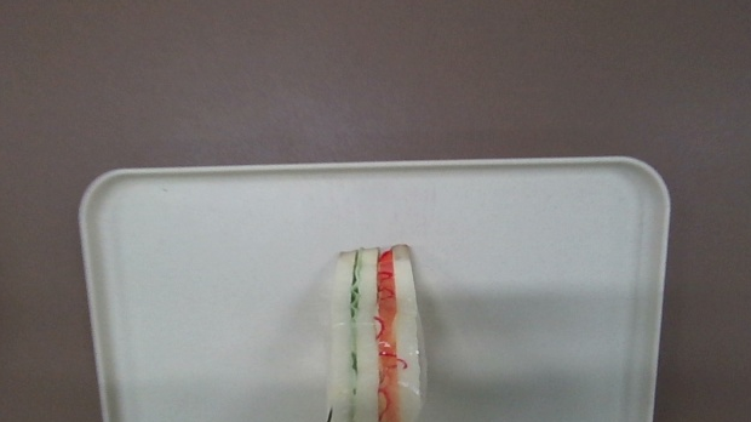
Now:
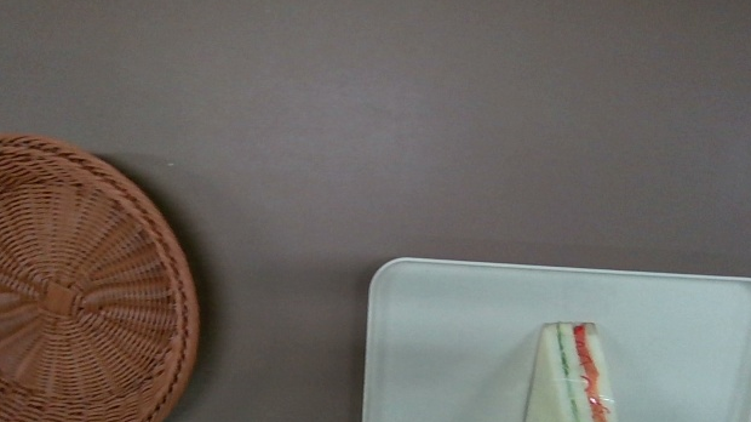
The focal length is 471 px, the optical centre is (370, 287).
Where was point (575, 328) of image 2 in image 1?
[382, 254]
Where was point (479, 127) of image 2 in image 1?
out of view
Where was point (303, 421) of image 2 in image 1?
[34, 420]
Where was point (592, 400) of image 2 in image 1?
[384, 351]
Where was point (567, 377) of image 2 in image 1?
[352, 321]
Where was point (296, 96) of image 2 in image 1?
out of view
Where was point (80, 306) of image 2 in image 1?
out of view
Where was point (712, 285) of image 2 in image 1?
[575, 175]
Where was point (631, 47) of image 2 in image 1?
out of view
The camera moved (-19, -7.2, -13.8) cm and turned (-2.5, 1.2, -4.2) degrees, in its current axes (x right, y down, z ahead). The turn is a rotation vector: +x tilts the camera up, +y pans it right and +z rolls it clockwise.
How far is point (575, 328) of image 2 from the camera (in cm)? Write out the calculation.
Same point in image 1: (382, 254)
Lens distortion: small
Without the rotation = (382, 254) rotated by (2.5, -1.2, 4.2) degrees = (375, 234)
Parallax in x = 375 - 575 = -200 px
Pixels from centre = 375 - 370 = 5 px
Depth = (focal length × move right - pixels from centre × move ahead) / parallax = (471 × (-19) - 5 × (-13.8)) / (-200) = (-8949 - (-69)) / (-200) = -8880 / (-200) = 44.4 cm
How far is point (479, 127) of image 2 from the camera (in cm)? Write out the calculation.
Same point in image 1: out of view, so can't triangulate
Depth ≈ 41.5 cm
